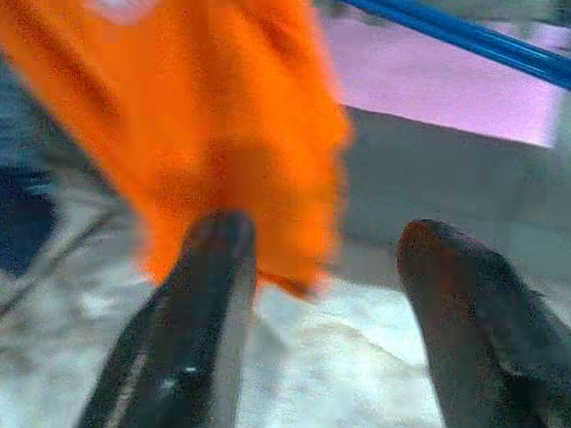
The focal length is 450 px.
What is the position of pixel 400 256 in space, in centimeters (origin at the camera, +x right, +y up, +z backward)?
(2.7, -1.0, -10.5)

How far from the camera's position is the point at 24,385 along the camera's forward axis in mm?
943

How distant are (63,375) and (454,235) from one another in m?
1.033

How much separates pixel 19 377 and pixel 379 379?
73.6 centimetres

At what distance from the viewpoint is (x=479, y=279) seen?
0.070 meters

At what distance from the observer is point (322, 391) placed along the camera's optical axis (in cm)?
82.3

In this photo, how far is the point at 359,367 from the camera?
0.842m

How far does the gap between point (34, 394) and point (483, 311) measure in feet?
3.489

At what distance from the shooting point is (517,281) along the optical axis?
69mm

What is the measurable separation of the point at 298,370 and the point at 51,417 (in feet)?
1.567

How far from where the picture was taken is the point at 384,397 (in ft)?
2.610

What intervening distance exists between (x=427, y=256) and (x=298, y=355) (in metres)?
0.837

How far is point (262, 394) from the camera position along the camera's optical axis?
844 millimetres

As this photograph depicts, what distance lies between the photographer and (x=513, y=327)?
0.062 metres

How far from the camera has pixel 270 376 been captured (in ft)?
2.838

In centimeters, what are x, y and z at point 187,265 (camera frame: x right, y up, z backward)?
(-1.6, -0.8, -7.6)

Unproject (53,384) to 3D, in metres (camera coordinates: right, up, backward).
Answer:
(-0.465, -0.341, -0.930)
